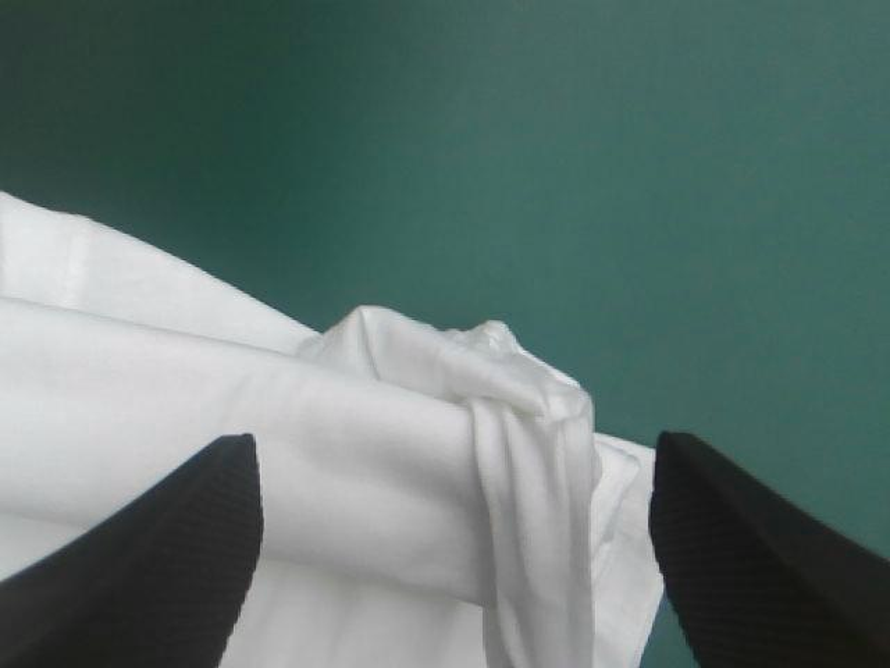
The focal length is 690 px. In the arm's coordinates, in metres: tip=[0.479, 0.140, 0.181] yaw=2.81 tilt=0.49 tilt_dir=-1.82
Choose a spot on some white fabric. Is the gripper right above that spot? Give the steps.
White fabric: pixel (442, 487)
Spot straight below the gripper: (456, 449)
Error right in the picture ≈ -0.004 m
Error up in the picture ≈ -0.011 m
Picture right, in the arm's axes = (cos(yaw), sin(yaw)) = (cos(2.81), sin(2.81)) = (-0.946, 0.326)
Picture up, in the arm's axes = (-sin(yaw), cos(yaw)) = (-0.326, -0.946)
Move = error right · picture right + error up · picture up = -0.004 · (-0.946, 0.326) + (-0.011) · (-0.326, -0.946) = (0.007, 0.009) m
Goal = tip + move = (0.479, 0.140) + (0.007, 0.009) = (0.486, 0.149) m
Distance to move = √(0.007² + 0.009²) = 0.011 m
Lined up (within 0.02 m)? 0.011 < 0.02, so yes
